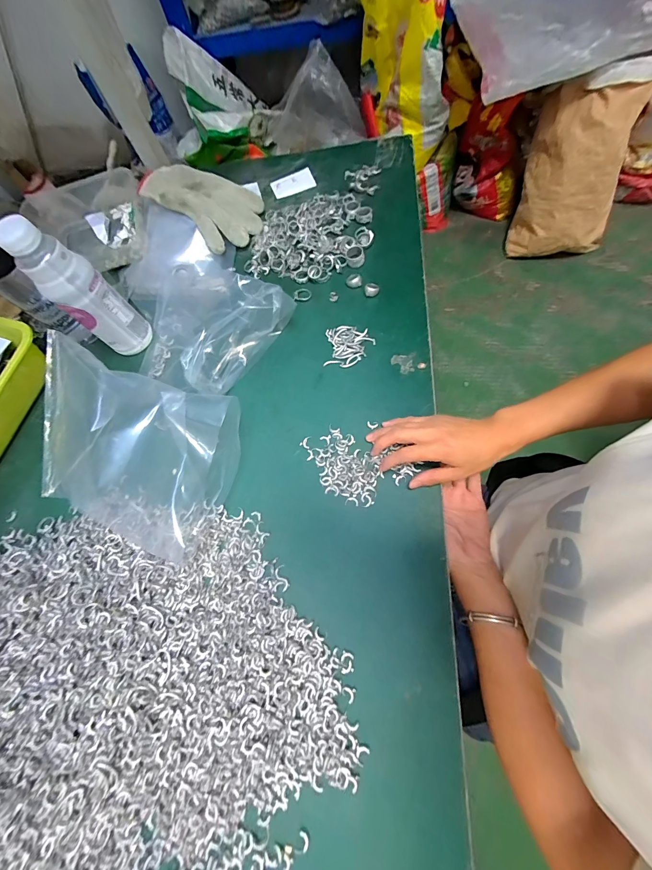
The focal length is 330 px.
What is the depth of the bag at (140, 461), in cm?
39.0
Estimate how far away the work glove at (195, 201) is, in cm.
54.5
